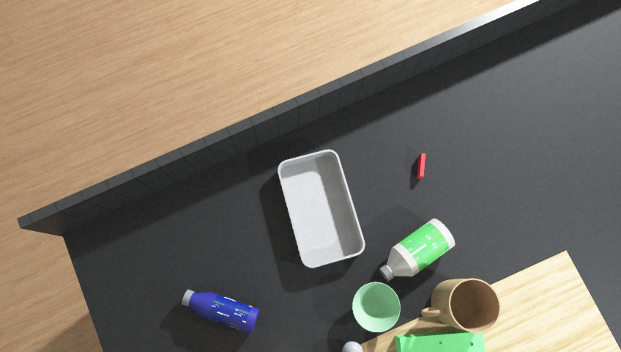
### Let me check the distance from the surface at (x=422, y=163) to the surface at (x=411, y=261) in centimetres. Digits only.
22.0

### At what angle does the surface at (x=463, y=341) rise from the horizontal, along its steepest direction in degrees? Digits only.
0

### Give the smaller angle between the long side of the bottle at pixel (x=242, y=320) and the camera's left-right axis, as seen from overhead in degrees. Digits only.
19

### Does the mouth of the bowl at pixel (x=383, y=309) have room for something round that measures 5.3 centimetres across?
yep

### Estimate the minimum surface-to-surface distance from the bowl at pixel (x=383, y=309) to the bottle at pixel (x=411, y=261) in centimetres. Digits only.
1.0

